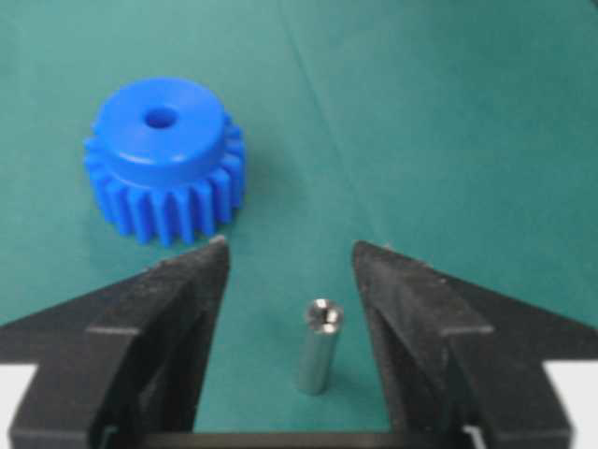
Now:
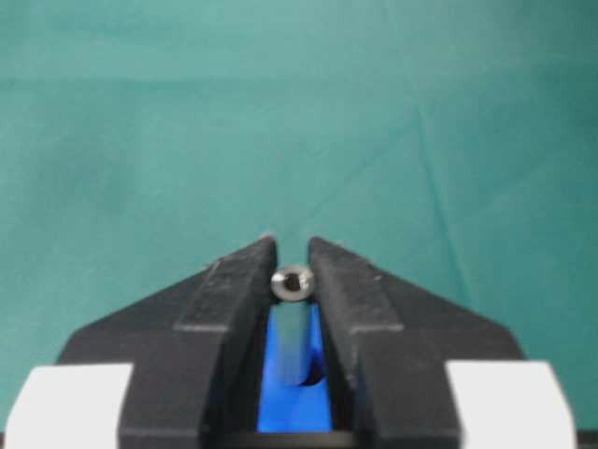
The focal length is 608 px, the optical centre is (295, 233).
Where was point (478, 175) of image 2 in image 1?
[328, 24]
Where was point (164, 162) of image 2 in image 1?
[52, 34]
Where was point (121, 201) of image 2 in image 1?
[13, 63]
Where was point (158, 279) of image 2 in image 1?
[48, 113]
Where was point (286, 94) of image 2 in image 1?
out of view
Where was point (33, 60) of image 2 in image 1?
out of view
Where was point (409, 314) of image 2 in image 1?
on the gripper
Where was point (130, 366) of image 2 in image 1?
on the gripper
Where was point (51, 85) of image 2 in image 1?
out of view
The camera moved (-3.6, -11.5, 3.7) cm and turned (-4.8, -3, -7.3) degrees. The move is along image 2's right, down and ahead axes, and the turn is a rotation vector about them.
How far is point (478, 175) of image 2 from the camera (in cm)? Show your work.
Same point in image 1: (328, 24)
Lens distortion: small
With the camera's turn undone = (328, 24) rotated by (4.8, 3, 7.3) degrees = (392, -28)
Disparity in y = -28 − 175 = -203 px
Pixels from centre = -28 − 233 = -261 px
Depth = (focal length × move down − pixels from centre × move ahead) / disparity = (608 × (-11.5) − (-261) × 3.7) / (-203) = (-6992 − (-965.7)) / (-203) = -6026.3 / (-203) = 29.7 cm
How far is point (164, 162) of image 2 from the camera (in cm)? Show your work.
Same point in image 1: (52, 34)
Lens distortion: small
With the camera's turn undone = (52, 34) rotated by (4.8, 3, 7.3) degrees = (111, -48)
Disparity in y = -48 − 162 = -210 px
Pixels from centre = -48 − 233 = -281 px
Depth = (focal length × move down − pixels from centre × move ahead) / disparity = (608 × (-11.5) − (-281) × 3.7) / (-210) = (-6992 − (-1039.7)) / (-210) = -5952.3 / (-210) = 28.3 cm
